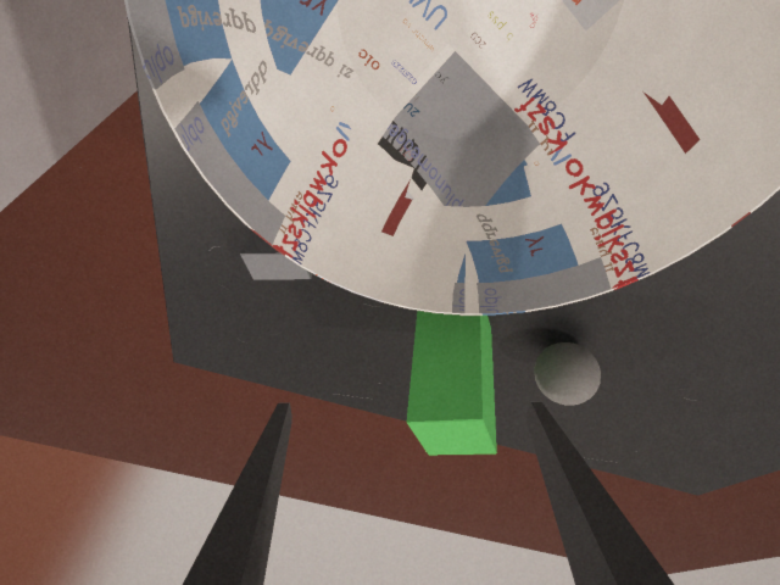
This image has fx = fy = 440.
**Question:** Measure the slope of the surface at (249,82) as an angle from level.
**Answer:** 62°.

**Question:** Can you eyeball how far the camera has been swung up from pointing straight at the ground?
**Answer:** 49°.

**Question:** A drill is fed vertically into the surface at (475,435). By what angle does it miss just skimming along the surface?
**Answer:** 90°.

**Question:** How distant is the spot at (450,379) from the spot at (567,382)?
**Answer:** 12.2 cm.

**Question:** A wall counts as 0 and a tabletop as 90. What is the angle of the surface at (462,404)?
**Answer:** 0°.

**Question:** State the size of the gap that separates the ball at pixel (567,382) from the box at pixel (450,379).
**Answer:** 4.6 cm.

